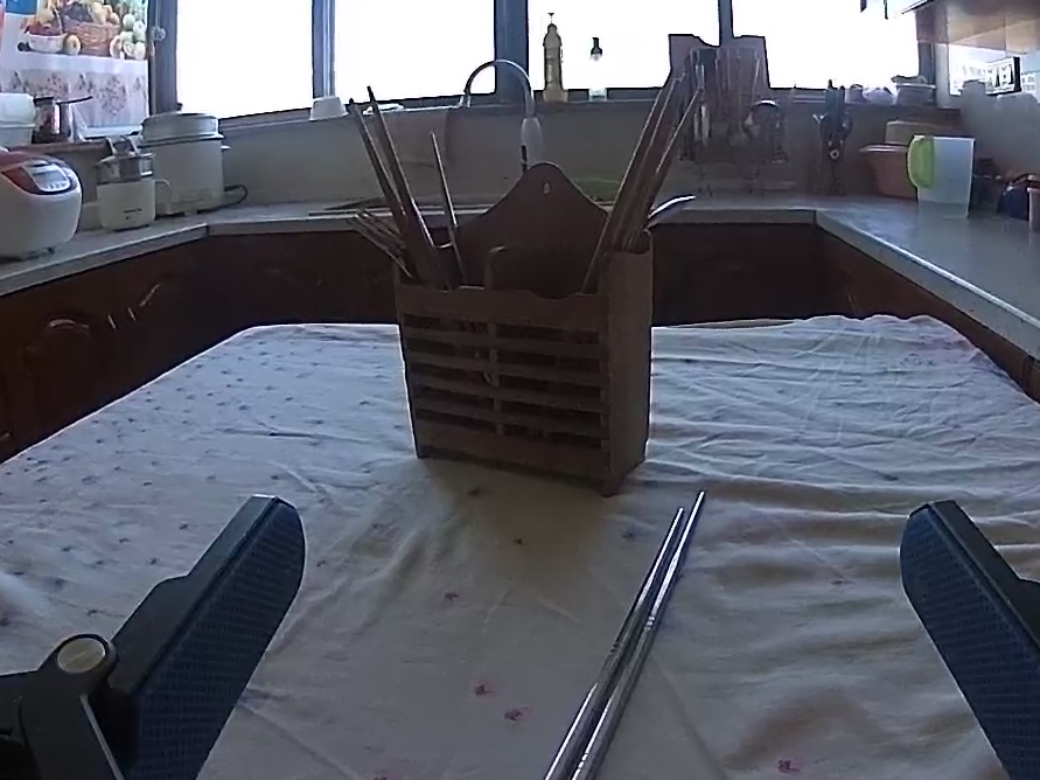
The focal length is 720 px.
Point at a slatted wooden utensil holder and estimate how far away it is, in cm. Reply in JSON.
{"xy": [514, 380], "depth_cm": 41.5}
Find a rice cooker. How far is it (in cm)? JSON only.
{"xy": [8, 206], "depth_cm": 102.5}
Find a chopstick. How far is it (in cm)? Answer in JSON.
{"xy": [650, 627], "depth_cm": 27.7}
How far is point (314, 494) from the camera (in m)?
0.40
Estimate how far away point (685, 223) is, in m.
1.48
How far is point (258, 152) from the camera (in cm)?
211.0
